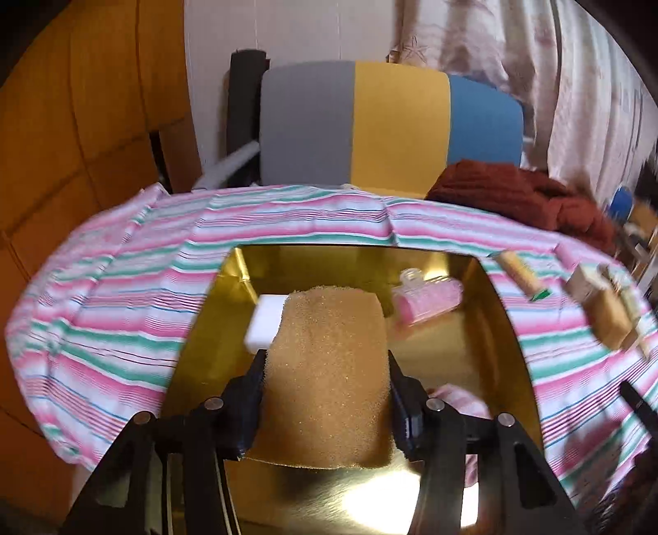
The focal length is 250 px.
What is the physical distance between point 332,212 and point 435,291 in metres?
0.234

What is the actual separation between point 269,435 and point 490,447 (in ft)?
0.255

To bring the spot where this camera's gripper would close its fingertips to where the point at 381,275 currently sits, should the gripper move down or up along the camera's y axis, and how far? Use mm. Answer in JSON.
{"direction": "up", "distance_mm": 47}

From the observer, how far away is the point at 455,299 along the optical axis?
22.6cm

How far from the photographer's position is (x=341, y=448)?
77 millimetres

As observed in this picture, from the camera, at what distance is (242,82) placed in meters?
0.790

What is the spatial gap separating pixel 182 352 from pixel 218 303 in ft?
0.233

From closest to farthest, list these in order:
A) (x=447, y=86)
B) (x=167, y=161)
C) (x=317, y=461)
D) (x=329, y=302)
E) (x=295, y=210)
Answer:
1. (x=317, y=461)
2. (x=329, y=302)
3. (x=295, y=210)
4. (x=447, y=86)
5. (x=167, y=161)

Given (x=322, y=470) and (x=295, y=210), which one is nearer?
(x=322, y=470)

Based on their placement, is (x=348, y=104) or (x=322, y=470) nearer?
(x=322, y=470)

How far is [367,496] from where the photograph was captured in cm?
13.7

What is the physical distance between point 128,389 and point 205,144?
1414mm

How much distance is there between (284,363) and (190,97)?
1521mm

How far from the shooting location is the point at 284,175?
0.946m

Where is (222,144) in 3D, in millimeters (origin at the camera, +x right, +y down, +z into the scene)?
(-556, -793, 1158)

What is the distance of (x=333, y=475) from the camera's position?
0.492ft

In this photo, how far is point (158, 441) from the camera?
0.185 ft

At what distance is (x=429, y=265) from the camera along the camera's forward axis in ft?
0.830

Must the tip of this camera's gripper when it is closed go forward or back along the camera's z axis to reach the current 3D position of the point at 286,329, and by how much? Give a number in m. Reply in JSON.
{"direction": "back", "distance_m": 0.023}

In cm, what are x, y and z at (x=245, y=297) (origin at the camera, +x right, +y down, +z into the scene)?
(-8.6, 1.1, 27.3)

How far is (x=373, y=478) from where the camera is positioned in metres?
0.147

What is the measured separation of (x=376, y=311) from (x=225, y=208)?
0.410 m

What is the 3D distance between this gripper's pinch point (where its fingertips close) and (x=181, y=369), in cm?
12.1

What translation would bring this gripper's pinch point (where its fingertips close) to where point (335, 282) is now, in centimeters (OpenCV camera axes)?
(1.3, -4.0, 14.6)

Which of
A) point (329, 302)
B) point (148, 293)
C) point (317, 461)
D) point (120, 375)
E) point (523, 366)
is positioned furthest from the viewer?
point (148, 293)

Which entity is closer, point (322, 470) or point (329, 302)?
point (329, 302)

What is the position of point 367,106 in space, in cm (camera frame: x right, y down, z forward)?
(16.4, -66.6, 74.6)
